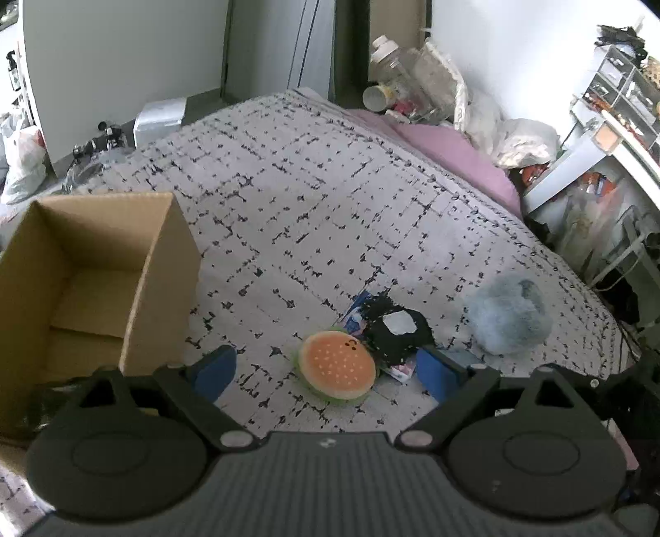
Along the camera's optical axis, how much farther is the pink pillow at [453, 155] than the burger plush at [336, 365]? The extra depth of the pink pillow at [453, 155] over the burger plush at [336, 365] is 25.8 cm.
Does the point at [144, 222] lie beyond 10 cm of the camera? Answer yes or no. yes
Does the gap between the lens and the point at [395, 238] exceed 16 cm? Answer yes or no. yes
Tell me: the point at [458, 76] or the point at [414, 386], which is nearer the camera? Comparing the point at [458, 76] and the point at [414, 386], the smaller distance from the camera belongs to the point at [414, 386].
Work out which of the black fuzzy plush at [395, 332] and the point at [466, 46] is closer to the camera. From the camera's viewpoint, the closer of the black fuzzy plush at [395, 332] and the point at [466, 46] is the black fuzzy plush at [395, 332].
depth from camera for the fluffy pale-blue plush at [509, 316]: Looking through the camera, the fluffy pale-blue plush at [509, 316] is about 22.7 cm away.
